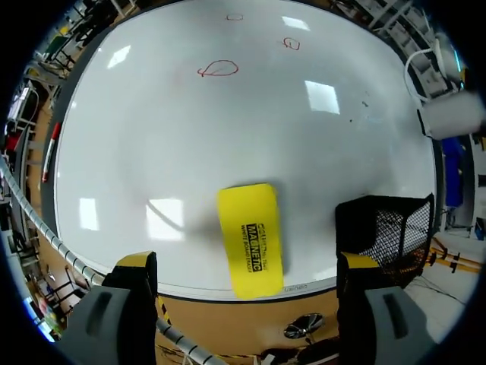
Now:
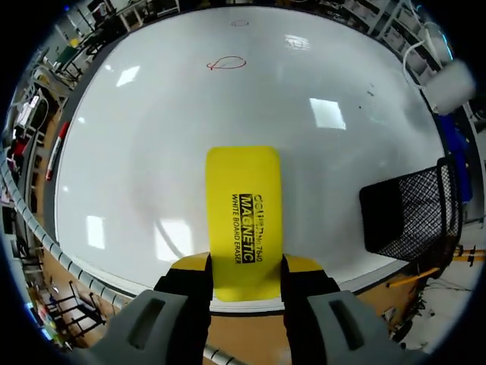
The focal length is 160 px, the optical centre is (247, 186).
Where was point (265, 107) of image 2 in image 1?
[255, 122]
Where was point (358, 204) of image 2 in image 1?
[334, 217]
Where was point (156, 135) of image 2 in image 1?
[150, 149]
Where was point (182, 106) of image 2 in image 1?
[174, 118]
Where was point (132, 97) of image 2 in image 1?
[122, 103]
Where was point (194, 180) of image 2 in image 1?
[189, 195]
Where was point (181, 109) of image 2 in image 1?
[173, 121]
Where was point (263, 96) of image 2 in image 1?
[255, 110]
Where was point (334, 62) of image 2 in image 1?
[332, 67]
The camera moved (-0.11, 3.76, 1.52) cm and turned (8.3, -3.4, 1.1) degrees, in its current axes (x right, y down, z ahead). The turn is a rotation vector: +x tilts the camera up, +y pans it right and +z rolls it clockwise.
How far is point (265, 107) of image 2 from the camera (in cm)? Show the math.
Match in image 1: (255, 122)
Lens distortion: too large to triangulate
Depth ≈ 14.9 cm
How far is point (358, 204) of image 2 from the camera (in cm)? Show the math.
Match in image 1: (334, 217)
Lens distortion: too large to triangulate
Depth ≈ 13.3 cm
